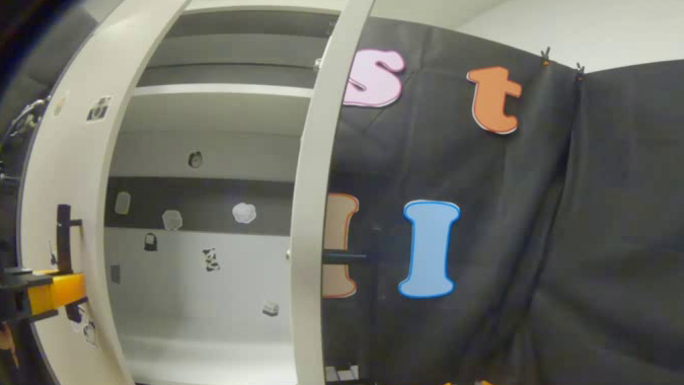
<question>Quick one: pixel (363, 60) or pixel (279, 274), which is farther out from the camera?</question>
<answer>pixel (363, 60)</answer>
<question>Who's farther from the camera here, pixel (297, 84) or pixel (514, 255)?</question>
<answer>pixel (514, 255)</answer>
<question>pixel (462, 153) or pixel (633, 228) nearer to camera</question>
<answer>pixel (633, 228)</answer>
<question>How far from the camera would you say pixel (466, 267) is?</question>
<answer>~37.1 inches</answer>
<question>Pixel (514, 255) to pixel (297, 84), how far?</question>
<answer>~33.7 inches</answer>
<question>Pixel (466, 267) and pixel (633, 228): distance?</question>
<answer>~21.3 inches</answer>
